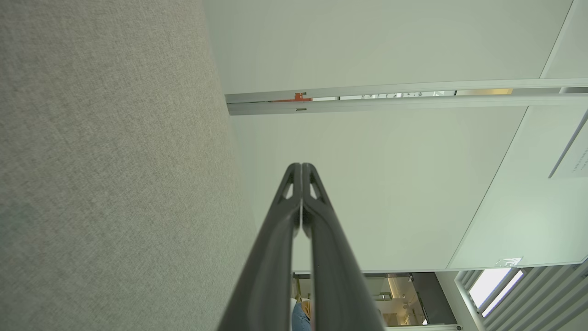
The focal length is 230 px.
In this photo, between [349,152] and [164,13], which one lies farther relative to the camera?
[349,152]

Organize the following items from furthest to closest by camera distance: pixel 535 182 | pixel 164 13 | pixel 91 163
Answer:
pixel 535 182 > pixel 164 13 > pixel 91 163

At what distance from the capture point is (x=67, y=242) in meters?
0.13

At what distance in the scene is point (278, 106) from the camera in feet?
2.43

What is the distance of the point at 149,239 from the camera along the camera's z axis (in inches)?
7.71

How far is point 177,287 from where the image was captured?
0.23 meters

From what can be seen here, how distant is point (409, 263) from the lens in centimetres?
115.5

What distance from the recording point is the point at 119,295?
164mm

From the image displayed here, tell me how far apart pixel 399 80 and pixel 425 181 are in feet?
1.42

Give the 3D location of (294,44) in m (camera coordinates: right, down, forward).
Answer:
(0.003, -0.326, 0.639)

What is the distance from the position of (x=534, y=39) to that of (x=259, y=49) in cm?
78.5

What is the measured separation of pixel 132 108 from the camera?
18.1 centimetres

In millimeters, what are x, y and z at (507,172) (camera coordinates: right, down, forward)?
(824, 53, 835)

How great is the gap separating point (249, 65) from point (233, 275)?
1.845 ft

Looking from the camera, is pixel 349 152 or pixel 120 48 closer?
pixel 120 48

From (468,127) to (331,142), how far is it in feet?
1.53

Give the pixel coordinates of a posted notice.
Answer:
(575, 161)

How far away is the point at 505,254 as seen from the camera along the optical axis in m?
1.06
